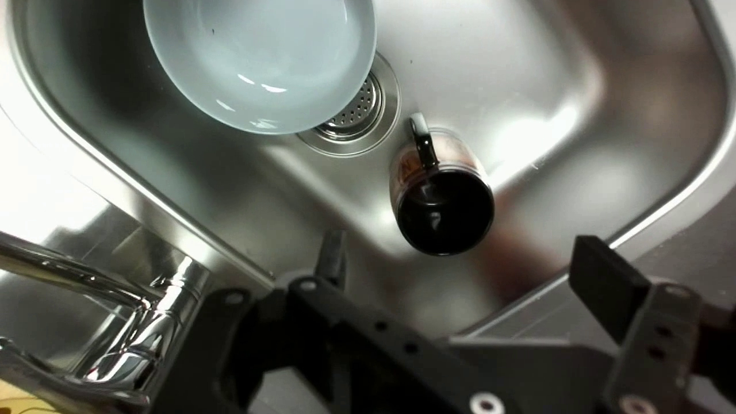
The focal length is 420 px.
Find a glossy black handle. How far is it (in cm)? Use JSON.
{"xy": [420, 130], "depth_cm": 42.3}
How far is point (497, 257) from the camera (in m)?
0.453
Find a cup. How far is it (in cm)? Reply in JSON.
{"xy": [438, 184], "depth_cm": 38.8}
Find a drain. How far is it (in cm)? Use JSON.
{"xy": [359, 127], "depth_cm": 43.9}
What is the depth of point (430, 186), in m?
0.388
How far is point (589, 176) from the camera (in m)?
0.426
